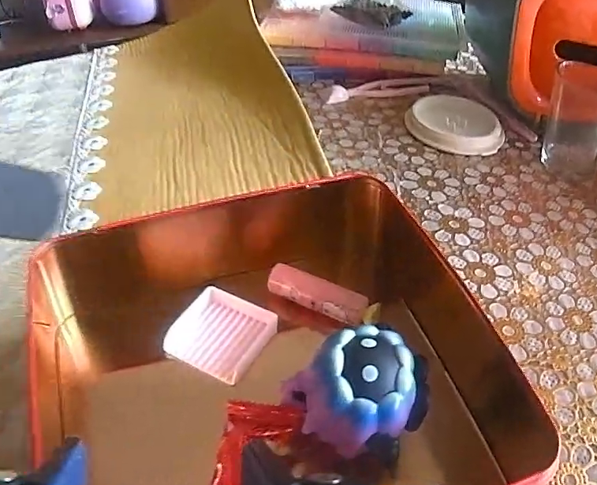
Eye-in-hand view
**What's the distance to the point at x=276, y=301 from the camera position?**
The camera is 30.8 cm from the point at x=276, y=301.

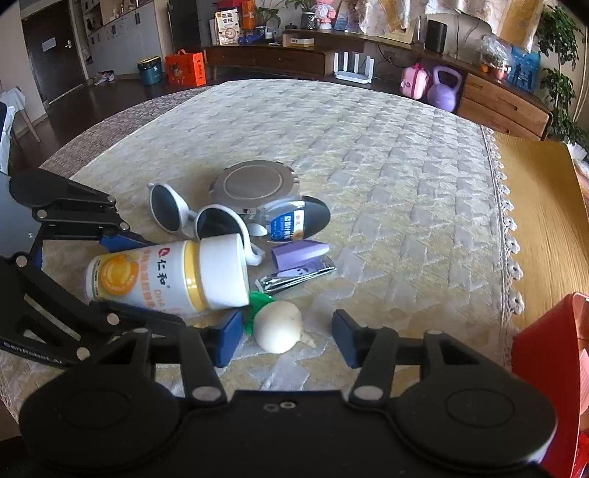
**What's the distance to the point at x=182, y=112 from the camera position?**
The camera is 39.2 cm from the point at x=182, y=112.

